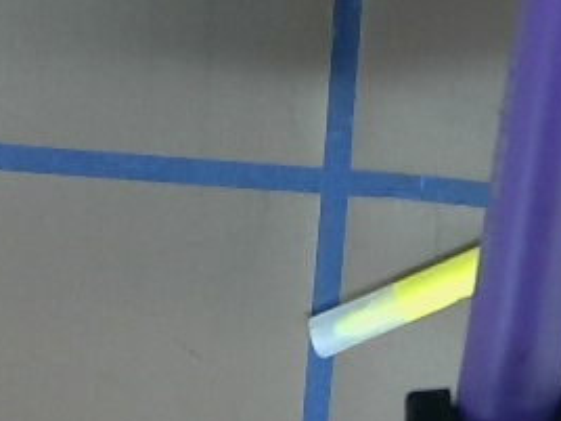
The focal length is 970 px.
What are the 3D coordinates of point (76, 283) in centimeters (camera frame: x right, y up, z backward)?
(-7.6, -2.7, -38.8)

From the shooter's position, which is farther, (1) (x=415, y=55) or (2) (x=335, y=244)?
(2) (x=335, y=244)

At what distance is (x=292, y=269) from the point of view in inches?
14.73

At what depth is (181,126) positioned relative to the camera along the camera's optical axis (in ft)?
1.203

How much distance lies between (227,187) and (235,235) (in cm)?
1.9

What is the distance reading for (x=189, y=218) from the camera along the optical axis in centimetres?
37.5

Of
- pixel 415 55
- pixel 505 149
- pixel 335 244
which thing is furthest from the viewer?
pixel 335 244

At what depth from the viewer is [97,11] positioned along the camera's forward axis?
1.182 feet

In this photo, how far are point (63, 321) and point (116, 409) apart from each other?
0.131 feet

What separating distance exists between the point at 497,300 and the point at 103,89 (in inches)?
9.82

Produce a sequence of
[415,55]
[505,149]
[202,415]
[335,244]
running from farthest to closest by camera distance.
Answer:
[202,415] > [335,244] > [415,55] > [505,149]

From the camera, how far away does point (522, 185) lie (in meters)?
0.141

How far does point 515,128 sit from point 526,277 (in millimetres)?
22

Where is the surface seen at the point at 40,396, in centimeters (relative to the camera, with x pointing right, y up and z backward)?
(-9.1, -7.1, -40.2)

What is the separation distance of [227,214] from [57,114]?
72mm

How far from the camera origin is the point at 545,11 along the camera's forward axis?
0.449ft

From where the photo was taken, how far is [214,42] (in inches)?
14.05

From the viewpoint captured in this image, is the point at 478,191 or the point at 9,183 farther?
the point at 9,183

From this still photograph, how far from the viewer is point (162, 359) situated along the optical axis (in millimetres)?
391

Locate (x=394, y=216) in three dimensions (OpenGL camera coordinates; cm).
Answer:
(4.2, -0.3, -36.3)

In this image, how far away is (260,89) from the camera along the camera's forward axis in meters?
0.359

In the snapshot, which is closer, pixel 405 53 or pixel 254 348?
pixel 405 53
